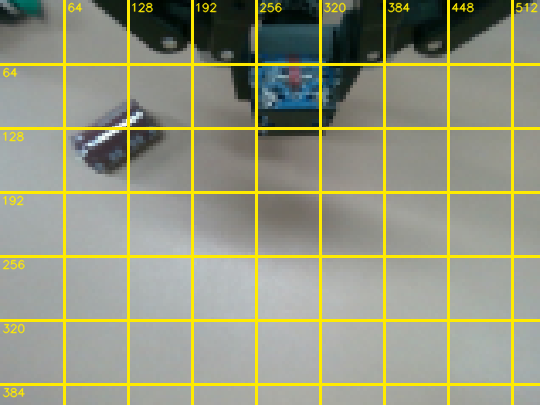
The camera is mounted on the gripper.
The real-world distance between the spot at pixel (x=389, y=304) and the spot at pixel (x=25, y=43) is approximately 342 millimeters.
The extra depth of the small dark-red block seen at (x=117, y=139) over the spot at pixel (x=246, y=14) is 132 millimeters.
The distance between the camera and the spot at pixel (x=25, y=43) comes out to 255 millimeters.
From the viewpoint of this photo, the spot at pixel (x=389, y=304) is 232 millimeters away.
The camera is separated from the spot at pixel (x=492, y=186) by 249 millimeters.
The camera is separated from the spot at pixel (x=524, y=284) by 238 millimeters.
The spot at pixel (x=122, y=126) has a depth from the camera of 221 millimeters.
